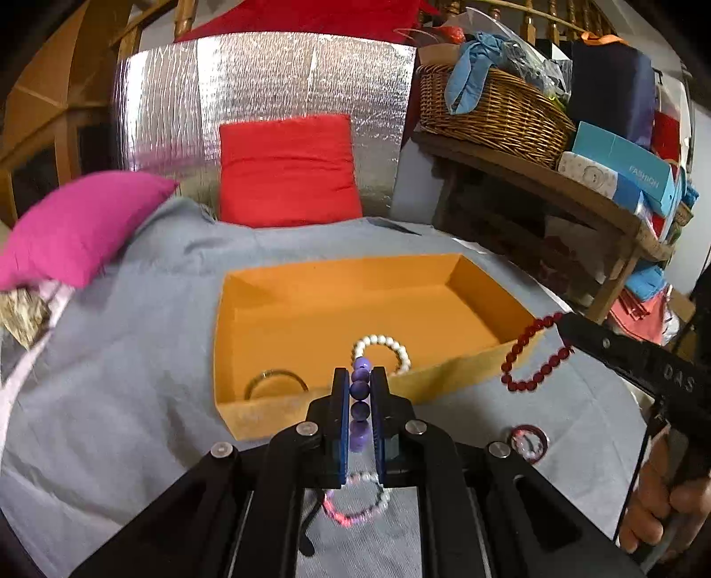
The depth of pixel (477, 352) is 0.242m.
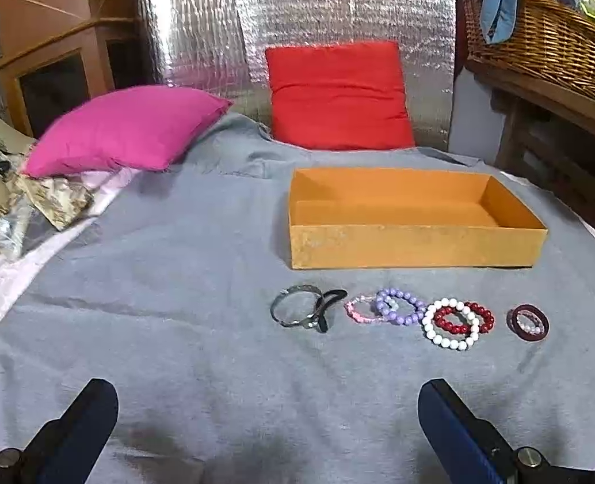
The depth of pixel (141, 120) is 0.604m.
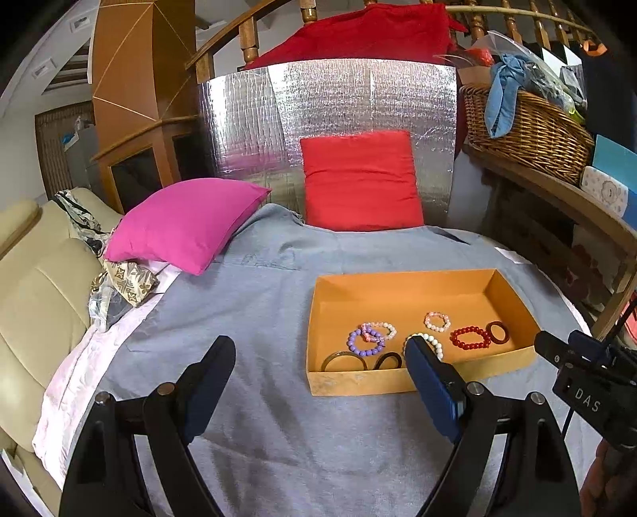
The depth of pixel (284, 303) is 0.467m.
